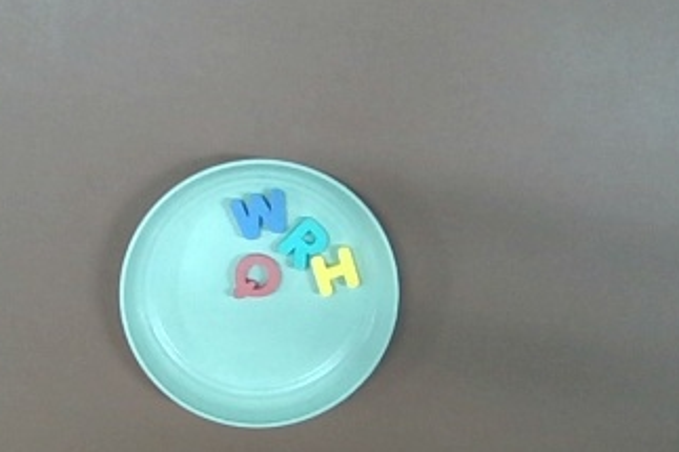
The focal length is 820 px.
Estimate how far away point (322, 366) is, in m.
0.612
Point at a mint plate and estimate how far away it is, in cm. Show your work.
Position in the image: (196, 333)
Edges: (120, 294), (400, 294)
Span in pixels = 400 - 120 = 280 px
Actual span ≈ 20.0 cm
Distance from the camera = focal length · actual span / span in pixels = 820 · 20.0 / 280 = 58.6 cm
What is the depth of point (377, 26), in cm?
57.0
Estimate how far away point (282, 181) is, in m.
0.582
